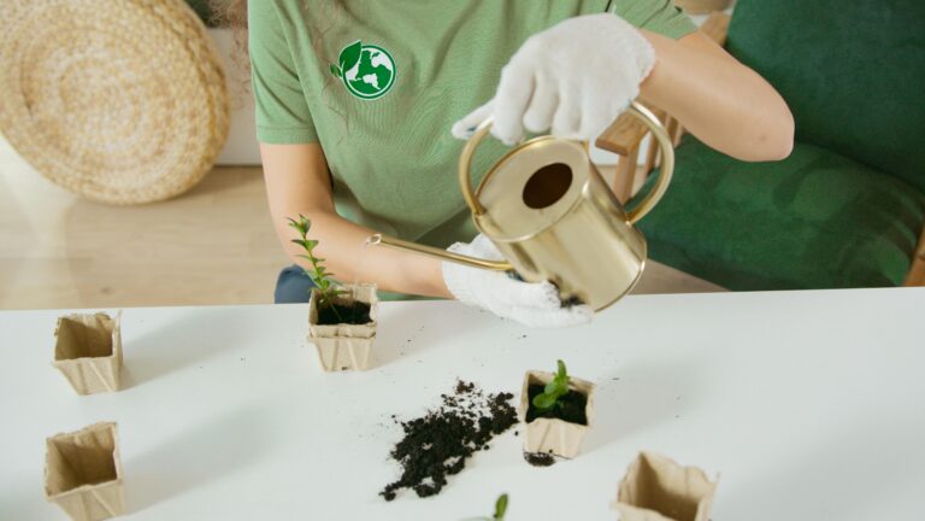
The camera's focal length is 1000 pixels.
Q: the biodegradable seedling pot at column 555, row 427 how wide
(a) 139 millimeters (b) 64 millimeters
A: (b) 64 millimeters
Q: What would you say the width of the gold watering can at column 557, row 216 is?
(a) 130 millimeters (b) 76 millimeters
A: (a) 130 millimeters
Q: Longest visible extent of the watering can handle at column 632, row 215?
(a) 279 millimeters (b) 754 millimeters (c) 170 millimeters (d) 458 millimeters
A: (c) 170 millimeters
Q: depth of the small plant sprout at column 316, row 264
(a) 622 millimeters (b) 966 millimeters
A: (b) 966 millimeters
